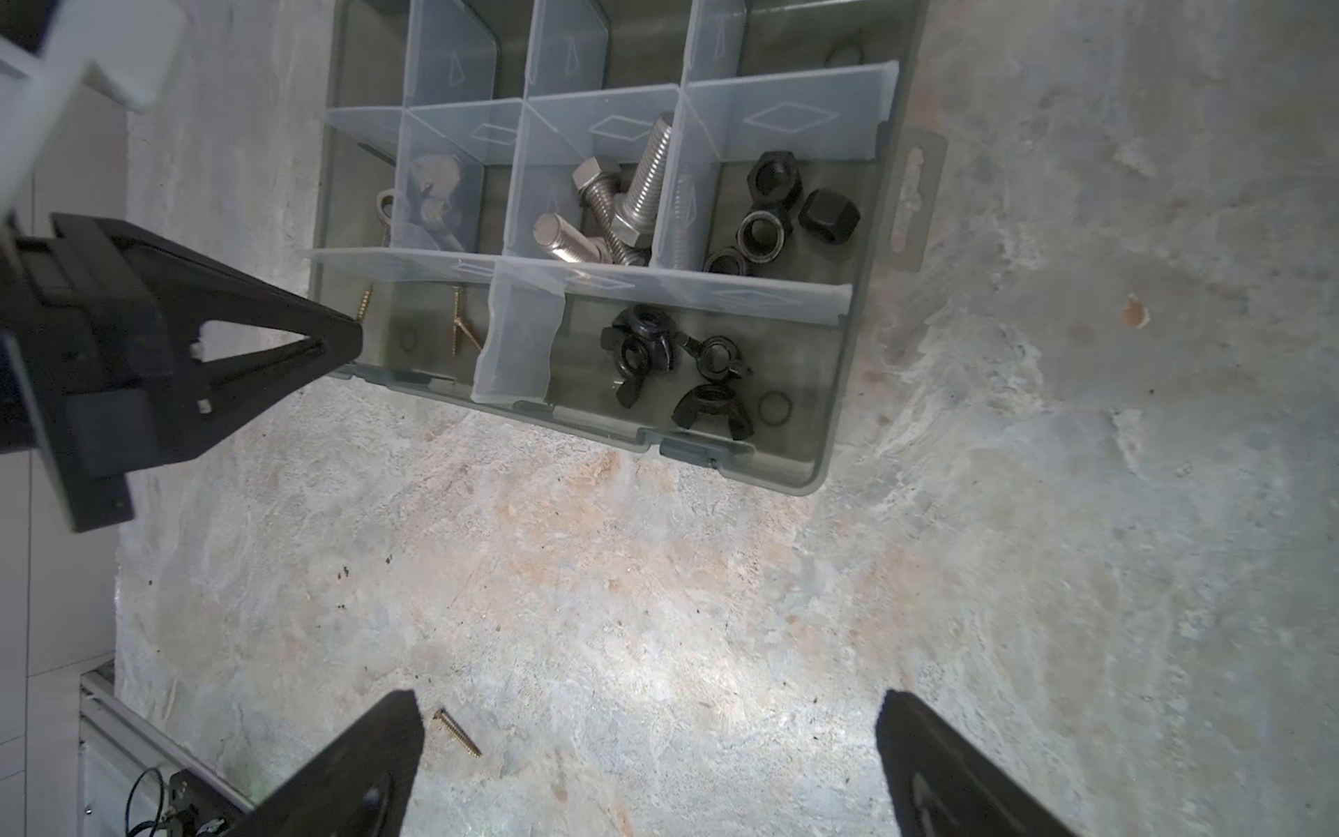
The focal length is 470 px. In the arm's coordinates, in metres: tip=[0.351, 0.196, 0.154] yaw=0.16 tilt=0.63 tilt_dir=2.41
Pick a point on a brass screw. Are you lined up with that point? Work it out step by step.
Brass screw: pixel (448, 722)
Where the gripper would land if lowered straight down: (765, 564)
Offset right in the image ~ -0.206 m
Offset up in the image ~ -0.115 m
Image right, in the arm's axes = (cos(yaw), sin(yaw)) = (cos(0.16), sin(0.16)) = (0.987, 0.159)
Image up, in the arm's axes = (-sin(yaw), cos(yaw)) = (-0.159, 0.987)
Move = offset right * image right + offset up * image up = -0.206 * (0.987, 0.159) + (-0.115) * (-0.159, 0.987) = (-0.185, -0.146) m
New position = tip + move = (0.351, 0.196) + (-0.185, -0.146) = (0.166, 0.050) m
Distance to move = sqrt((-0.185)**2 + (-0.146)**2) = 0.236 m
Lined up (within 0.02 m)? 0.236 >= 0.02, so no
